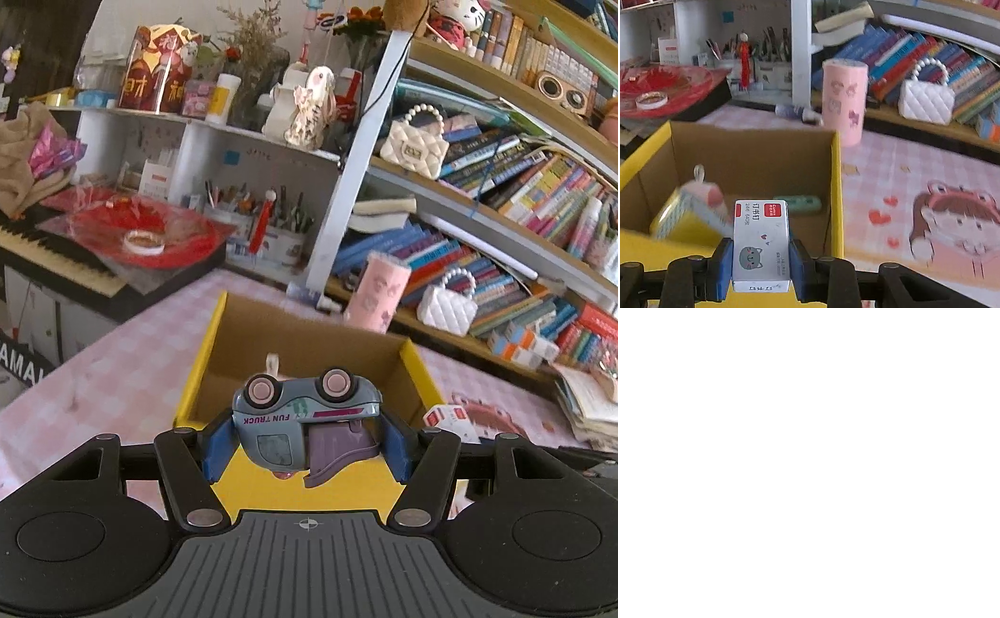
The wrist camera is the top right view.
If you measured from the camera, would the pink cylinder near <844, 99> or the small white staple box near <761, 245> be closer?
the small white staple box
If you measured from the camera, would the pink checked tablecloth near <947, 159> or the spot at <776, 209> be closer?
the spot at <776, 209>
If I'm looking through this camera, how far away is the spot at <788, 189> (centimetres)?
42 centimetres
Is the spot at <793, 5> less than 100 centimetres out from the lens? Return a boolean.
true
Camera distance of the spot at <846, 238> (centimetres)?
37 centimetres
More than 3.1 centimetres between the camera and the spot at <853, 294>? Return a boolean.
true
